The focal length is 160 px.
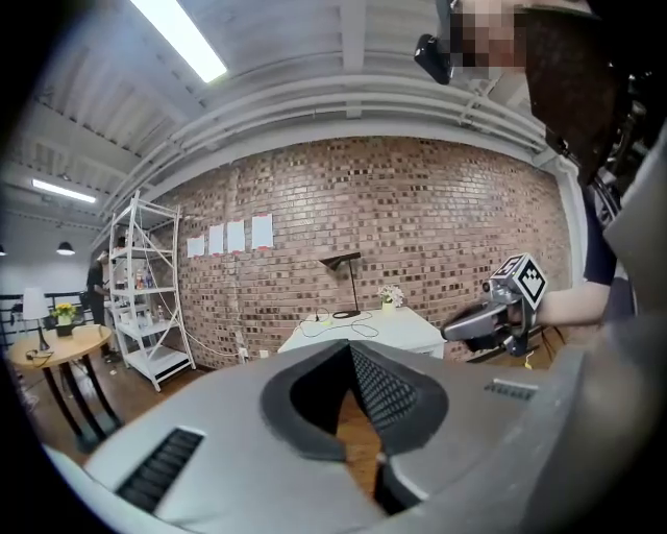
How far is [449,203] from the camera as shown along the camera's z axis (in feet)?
4.053

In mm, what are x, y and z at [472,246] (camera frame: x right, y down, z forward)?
(1158, -135, 1213)

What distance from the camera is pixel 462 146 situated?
1.253 metres

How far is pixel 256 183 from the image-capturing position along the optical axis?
1.300 metres

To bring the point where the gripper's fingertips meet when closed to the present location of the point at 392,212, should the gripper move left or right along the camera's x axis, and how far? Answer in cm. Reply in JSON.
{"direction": "right", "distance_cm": 37.6}

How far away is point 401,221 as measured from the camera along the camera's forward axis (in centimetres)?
124.4

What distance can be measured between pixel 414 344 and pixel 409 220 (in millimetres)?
970

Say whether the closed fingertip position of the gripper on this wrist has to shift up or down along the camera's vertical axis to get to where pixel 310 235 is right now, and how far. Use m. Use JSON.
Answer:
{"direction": "up", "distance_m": 0.270}

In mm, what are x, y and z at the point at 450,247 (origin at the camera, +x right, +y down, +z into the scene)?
(908, -119, 1221)

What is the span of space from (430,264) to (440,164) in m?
0.994

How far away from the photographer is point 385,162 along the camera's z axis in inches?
49.90

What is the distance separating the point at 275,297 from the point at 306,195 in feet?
3.016

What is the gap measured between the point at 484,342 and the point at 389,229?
1.129 meters

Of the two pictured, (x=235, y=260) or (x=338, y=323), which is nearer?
(x=338, y=323)

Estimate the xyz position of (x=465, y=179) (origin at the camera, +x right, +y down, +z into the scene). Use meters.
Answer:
(1.184, -0.813, 1.239)

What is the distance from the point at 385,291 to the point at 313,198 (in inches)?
37.85

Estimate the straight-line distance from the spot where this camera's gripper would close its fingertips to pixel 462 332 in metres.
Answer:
0.187

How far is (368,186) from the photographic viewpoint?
1.264 m

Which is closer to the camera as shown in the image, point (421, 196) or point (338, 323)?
point (338, 323)

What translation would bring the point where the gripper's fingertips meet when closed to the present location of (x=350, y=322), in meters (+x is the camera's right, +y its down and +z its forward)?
(0.022, 0.349, 0.878)

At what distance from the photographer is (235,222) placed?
129.3 centimetres

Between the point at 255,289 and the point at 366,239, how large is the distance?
1.049 meters

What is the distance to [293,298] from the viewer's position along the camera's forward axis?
1250 millimetres

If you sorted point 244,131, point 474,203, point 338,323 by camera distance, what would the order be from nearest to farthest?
point 338,323, point 474,203, point 244,131

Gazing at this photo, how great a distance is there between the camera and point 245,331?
4.105 ft

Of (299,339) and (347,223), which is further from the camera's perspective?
(347,223)

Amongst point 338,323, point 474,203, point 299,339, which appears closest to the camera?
point 299,339
